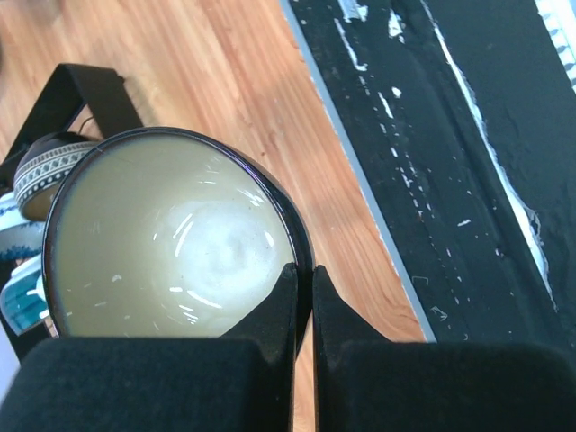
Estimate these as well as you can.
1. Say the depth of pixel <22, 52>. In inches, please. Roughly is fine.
~21 inches
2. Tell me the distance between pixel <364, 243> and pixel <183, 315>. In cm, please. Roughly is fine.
~17 centimetres
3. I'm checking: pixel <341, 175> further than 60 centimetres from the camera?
No
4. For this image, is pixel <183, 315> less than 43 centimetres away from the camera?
Yes
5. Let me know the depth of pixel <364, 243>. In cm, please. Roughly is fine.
~32 centimetres
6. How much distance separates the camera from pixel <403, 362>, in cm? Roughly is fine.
~3 centimetres
